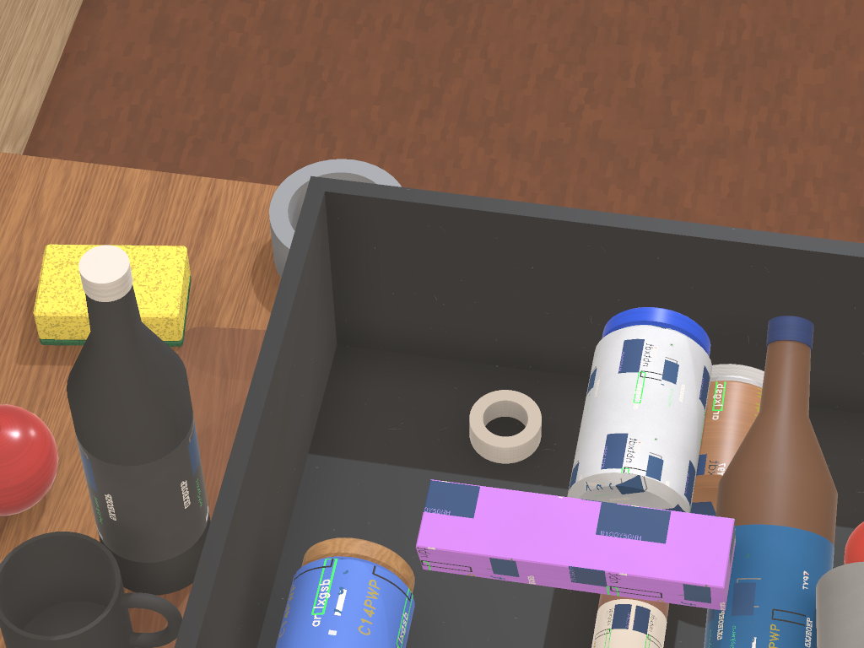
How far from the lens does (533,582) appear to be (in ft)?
4.891

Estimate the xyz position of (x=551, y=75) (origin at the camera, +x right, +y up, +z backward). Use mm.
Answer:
(156, 324, -3120)

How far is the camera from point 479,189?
2.995 m

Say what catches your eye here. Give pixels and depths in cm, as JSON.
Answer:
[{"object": "bottle", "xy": [777, 508], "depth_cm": 148.7}, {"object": "jar", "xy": [348, 597], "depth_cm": 151.9}]

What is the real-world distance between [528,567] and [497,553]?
0.85 inches

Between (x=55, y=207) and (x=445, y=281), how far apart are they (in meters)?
0.352

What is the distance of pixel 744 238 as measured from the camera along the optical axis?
62.62 inches

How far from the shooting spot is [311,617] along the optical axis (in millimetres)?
1514

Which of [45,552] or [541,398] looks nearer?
[45,552]

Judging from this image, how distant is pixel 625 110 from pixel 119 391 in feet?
5.579

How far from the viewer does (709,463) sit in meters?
1.572

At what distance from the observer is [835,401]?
1.699 meters

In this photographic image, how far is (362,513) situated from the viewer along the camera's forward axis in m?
1.659

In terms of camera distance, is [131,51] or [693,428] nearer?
[693,428]

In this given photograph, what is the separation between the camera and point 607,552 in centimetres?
145.8

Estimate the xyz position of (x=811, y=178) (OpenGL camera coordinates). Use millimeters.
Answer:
(476, 183, -2996)

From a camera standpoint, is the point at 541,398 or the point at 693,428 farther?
the point at 541,398

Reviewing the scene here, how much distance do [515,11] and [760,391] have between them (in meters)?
1.657
